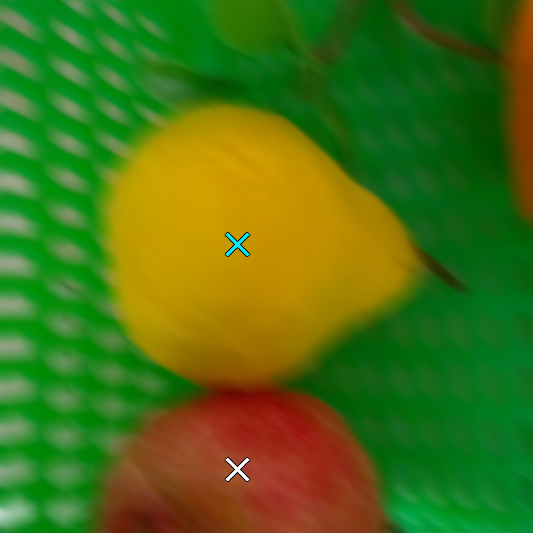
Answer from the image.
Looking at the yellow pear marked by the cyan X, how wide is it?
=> ~4.9 centimeters
